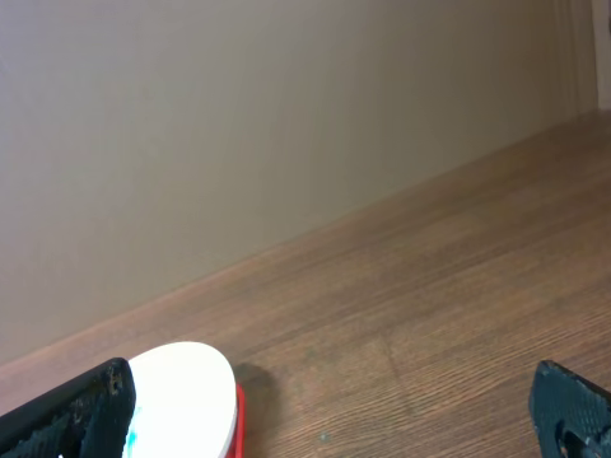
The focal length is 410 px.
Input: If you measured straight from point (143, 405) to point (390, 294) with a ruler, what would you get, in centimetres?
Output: 25.4 centimetres
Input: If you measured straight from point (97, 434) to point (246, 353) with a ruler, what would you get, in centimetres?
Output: 35.6 centimetres
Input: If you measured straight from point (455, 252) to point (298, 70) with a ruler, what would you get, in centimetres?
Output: 31.2 centimetres
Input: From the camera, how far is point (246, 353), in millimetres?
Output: 428 millimetres
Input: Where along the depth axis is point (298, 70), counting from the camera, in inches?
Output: 21.6 inches
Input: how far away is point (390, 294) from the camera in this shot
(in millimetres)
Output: 419 millimetres
